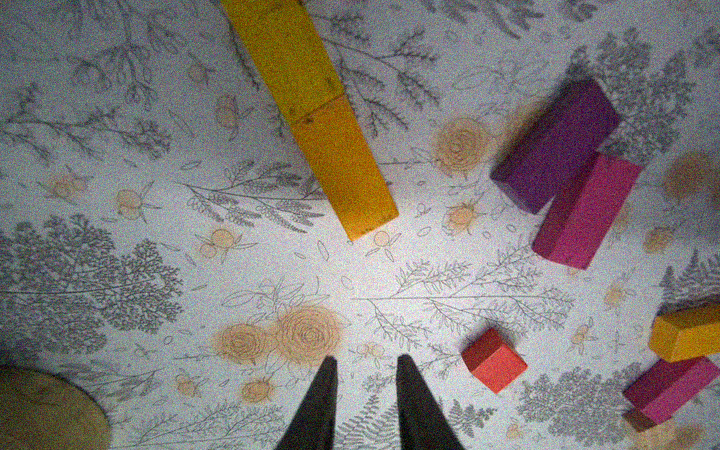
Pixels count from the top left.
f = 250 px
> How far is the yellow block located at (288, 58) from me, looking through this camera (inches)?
4.2 inches
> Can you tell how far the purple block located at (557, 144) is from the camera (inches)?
5.0 inches
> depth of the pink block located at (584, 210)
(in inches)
5.5 inches
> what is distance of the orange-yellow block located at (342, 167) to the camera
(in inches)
4.8 inches
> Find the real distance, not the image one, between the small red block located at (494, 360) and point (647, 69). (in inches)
7.0 inches
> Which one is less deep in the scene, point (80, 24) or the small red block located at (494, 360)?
Point (80, 24)
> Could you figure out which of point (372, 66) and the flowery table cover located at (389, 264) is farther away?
The flowery table cover located at (389, 264)
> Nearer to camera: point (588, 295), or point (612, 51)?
Point (612, 51)
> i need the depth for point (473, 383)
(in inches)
7.6 inches
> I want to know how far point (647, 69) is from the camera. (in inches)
5.3 inches
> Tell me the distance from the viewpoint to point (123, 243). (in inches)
5.4 inches
